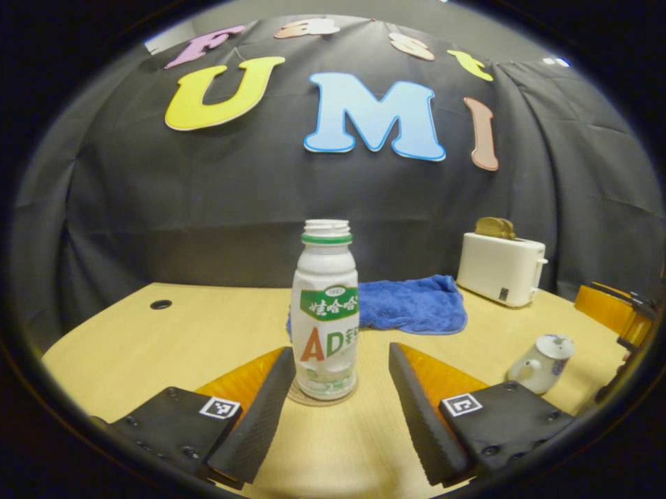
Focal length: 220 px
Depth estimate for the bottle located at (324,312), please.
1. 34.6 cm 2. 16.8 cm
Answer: 2
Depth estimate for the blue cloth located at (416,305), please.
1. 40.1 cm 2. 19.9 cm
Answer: 1
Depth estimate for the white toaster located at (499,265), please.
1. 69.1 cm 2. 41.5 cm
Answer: 2
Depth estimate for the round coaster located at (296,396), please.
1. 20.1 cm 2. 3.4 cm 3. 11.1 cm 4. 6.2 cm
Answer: 1
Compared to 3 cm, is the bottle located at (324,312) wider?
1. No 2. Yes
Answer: 2
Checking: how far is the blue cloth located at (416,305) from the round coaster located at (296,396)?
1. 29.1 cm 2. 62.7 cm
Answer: 1
